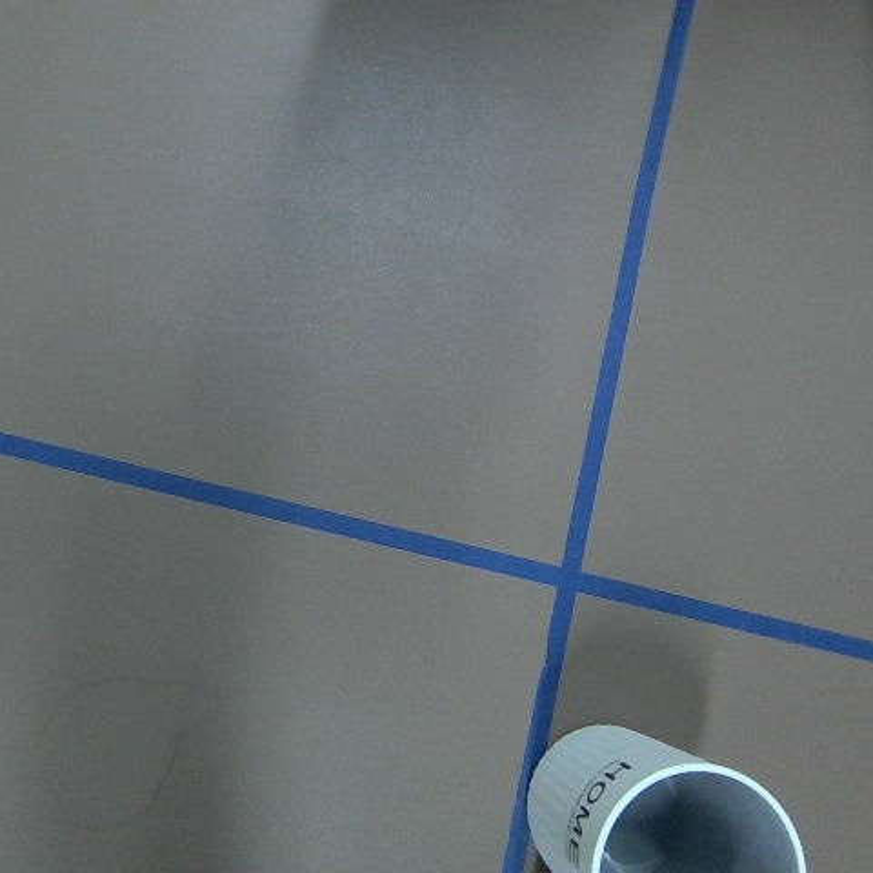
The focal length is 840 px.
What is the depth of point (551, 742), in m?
0.403
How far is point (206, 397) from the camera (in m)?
0.414
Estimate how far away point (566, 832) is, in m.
0.338
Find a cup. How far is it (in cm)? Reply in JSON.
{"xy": [622, 801], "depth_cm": 31.0}
